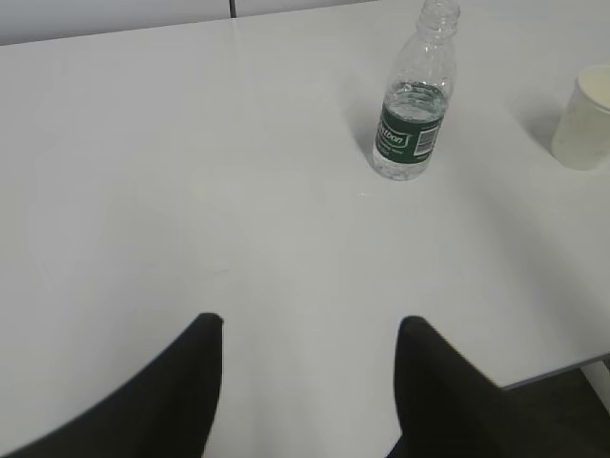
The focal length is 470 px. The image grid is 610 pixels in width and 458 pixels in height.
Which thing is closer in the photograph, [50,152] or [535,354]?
[535,354]

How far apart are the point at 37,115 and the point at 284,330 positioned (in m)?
0.397

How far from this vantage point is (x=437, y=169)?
49.6cm

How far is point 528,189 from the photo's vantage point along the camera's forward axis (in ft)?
1.561

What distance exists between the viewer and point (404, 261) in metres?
0.420

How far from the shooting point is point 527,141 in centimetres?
52.3

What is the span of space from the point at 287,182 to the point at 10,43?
0.493m

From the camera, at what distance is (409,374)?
10.6 cm

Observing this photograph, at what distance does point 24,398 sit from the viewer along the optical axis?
342mm

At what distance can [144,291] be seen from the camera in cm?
40.0

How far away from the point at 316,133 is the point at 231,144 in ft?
0.319

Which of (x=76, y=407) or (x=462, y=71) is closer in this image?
(x=76, y=407)

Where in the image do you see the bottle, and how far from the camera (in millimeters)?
[413, 105], 404 millimeters

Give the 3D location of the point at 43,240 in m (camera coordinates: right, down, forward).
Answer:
(-0.242, 0.023, 0.432)

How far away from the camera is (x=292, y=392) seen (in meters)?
0.346

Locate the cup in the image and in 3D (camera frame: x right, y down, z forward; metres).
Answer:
(585, 118), at (0.263, -0.092, 0.448)

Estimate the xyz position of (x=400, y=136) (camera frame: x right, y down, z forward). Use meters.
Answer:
(0.085, -0.072, 0.431)

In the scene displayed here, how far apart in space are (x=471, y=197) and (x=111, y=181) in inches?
14.37
